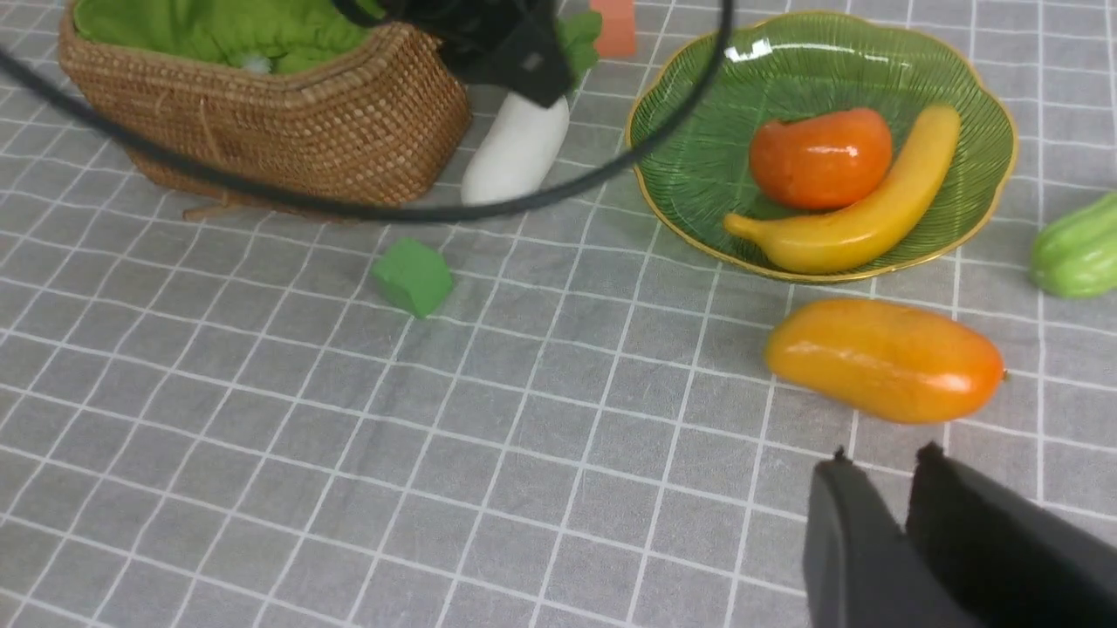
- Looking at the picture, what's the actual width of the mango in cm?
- 6.2 centimetres
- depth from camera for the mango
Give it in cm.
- 41.9 centimetres
